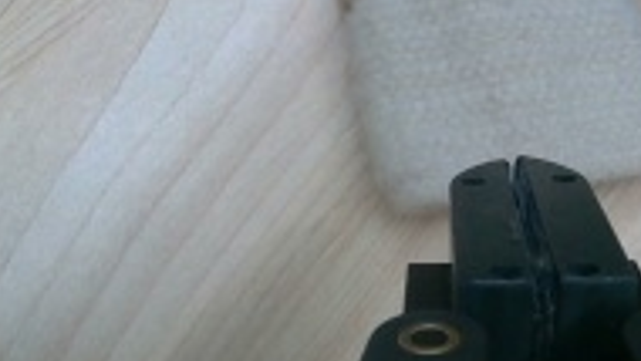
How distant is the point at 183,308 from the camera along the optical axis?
0.170 m

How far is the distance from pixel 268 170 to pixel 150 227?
29 millimetres

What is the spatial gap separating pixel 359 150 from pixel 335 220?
0.061ft

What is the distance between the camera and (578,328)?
0.259 feet

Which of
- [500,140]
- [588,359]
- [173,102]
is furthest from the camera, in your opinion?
[173,102]

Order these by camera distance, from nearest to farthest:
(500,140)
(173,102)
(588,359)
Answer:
(588,359) → (500,140) → (173,102)

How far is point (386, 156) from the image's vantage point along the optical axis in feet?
0.556

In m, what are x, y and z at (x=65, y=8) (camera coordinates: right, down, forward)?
(-0.059, -0.041, 0.193)

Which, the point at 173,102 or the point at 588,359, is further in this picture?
the point at 173,102

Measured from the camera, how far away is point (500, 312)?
0.081m

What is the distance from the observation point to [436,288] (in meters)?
0.094

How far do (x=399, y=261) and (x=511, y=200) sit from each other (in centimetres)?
7.1

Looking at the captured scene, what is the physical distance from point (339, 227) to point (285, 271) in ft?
0.053

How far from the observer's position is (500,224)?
9.5 centimetres

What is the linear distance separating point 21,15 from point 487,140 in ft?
0.376

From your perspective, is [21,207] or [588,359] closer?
[588,359]

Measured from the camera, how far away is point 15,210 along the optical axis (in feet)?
0.583

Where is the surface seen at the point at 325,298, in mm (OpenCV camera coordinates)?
(2, 27, 170)

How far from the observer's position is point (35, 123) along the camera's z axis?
7.25 inches

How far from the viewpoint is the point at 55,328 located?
6.65 inches

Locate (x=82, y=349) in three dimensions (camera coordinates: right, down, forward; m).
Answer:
(-0.050, 0.037, 0.167)
